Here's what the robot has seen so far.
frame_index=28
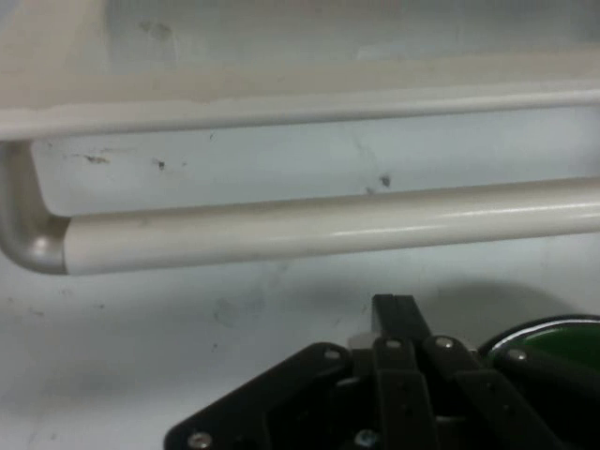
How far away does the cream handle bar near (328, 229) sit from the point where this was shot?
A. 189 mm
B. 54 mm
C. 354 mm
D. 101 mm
A.
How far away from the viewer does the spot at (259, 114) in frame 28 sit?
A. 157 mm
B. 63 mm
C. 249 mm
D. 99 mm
A.
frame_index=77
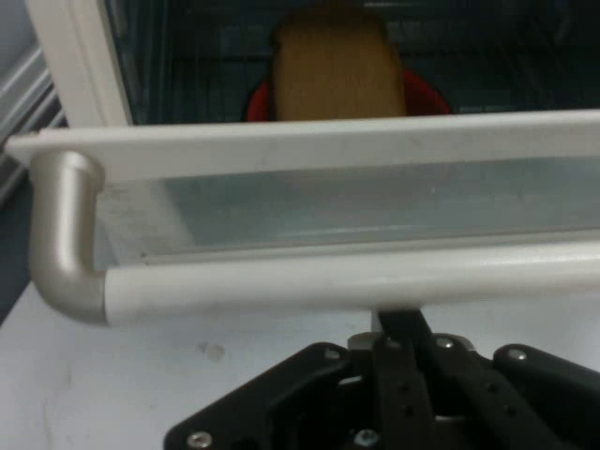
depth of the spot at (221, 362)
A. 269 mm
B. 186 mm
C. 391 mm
C.
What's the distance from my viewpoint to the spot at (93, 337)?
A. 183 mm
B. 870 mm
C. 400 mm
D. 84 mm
C.
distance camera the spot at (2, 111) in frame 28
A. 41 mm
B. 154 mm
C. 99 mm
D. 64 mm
B.
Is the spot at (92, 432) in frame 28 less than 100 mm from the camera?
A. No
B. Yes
A.
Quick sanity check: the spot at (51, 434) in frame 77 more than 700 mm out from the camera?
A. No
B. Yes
A.
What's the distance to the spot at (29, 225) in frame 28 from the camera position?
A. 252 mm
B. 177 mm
B.
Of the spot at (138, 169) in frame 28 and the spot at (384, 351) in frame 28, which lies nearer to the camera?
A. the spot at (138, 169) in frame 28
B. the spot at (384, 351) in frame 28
B.
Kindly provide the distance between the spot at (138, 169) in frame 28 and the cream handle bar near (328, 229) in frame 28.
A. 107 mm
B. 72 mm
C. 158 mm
C.
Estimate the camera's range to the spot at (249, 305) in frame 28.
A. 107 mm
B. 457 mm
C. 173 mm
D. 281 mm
D.
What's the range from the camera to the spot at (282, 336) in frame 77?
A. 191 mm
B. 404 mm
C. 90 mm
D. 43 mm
B.
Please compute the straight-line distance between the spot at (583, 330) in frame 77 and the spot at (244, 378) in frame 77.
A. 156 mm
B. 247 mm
B.
